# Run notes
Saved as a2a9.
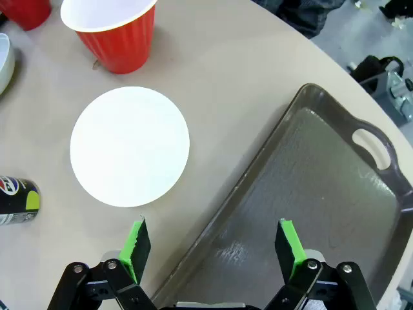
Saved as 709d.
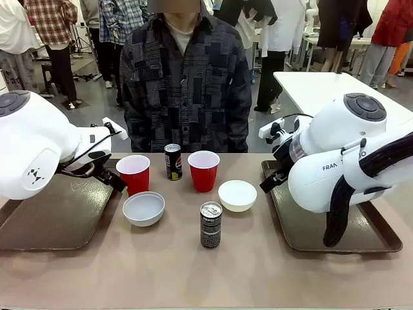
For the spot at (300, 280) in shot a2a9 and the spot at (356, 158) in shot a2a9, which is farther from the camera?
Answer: spot at (356, 158) in shot a2a9
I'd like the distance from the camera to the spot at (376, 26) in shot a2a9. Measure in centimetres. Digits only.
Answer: 161.8
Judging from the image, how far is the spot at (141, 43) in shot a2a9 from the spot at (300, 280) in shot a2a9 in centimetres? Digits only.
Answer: 23.6
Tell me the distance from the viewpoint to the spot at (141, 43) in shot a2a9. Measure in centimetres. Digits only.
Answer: 21.0
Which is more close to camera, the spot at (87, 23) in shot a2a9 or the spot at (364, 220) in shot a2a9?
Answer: spot at (87, 23) in shot a2a9
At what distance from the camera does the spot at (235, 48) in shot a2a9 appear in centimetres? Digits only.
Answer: 28.8
